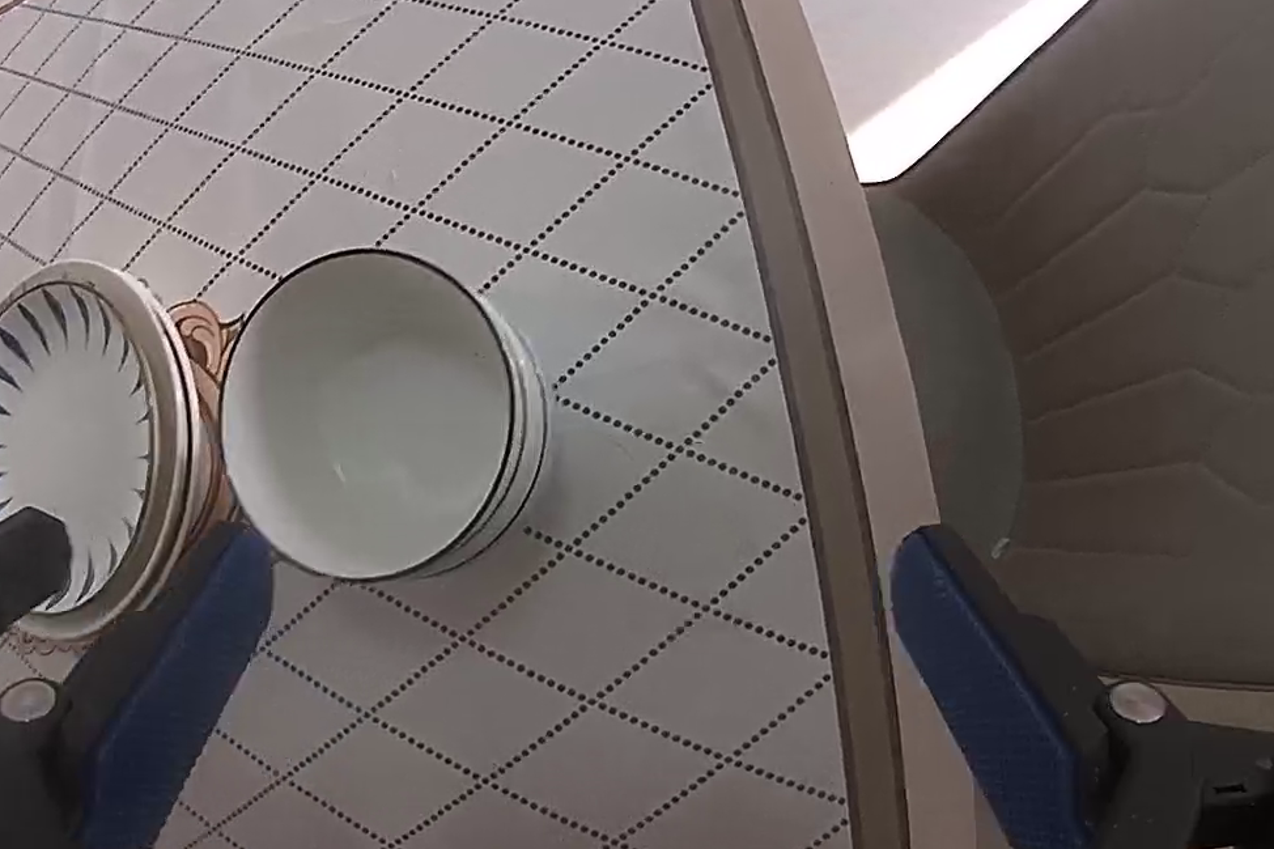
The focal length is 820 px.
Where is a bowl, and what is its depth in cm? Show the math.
Pixel: (385, 412)
Edge pixels: (384, 250), (384, 577)
Size in pixels = 577 - 250 = 327 px
Real size ≈ 11.0 cm
Distance = focal length · real size / size in pixels = 820 · 11.0 / 327 = 27.6 cm
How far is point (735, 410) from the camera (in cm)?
31.2
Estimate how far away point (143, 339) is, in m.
0.331
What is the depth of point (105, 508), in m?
0.340
